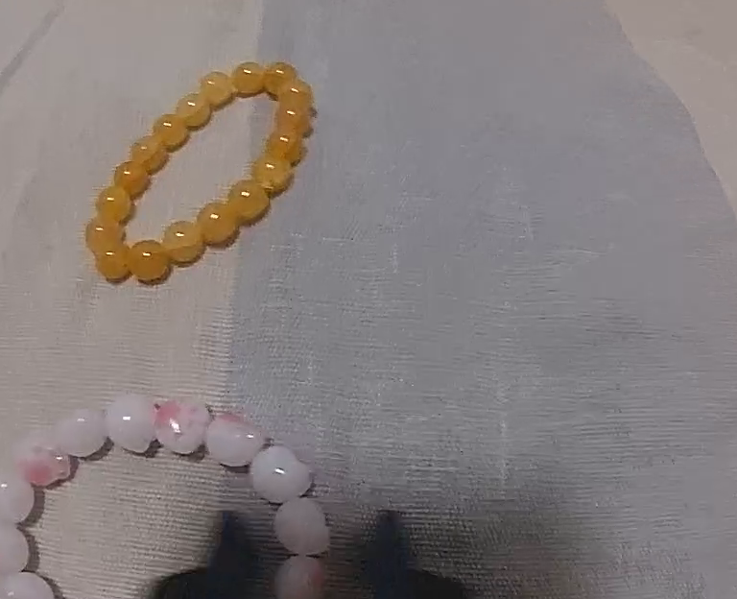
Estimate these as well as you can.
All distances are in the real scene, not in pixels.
distance from the spot at pixel [703, 256] to the spot at pixel [342, 472] is roughly 11.9 centimetres
The camera's distance to the spot at pixel [372, 514] is greater than its distance to the spot at pixel [225, 582] by 3.1 centimetres.
Of the spot at pixel [503, 299] and the spot at pixel [342, 472], the more remote from the camera is the spot at pixel [503, 299].
From the viewpoint of this photo, the spot at pixel [681, 522] is 11.8 centimetres away.
